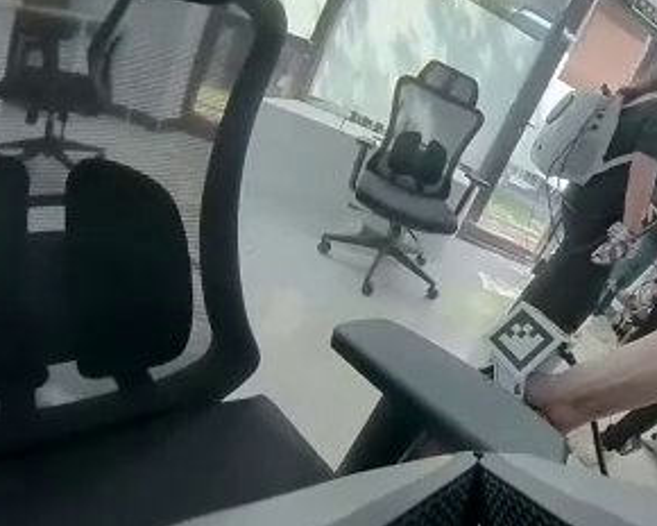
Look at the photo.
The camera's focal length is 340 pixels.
### What distance is the point at (558,48) from the camera at, in m? Format: JSON
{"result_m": 2.11}

### So how far is the point at (485,397) from the point at (363,96), in m? Format: JSON
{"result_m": 2.89}

### Give the depth of the point at (621,150) relative to the camera. I need it in m. Format: JSON
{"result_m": 0.90}

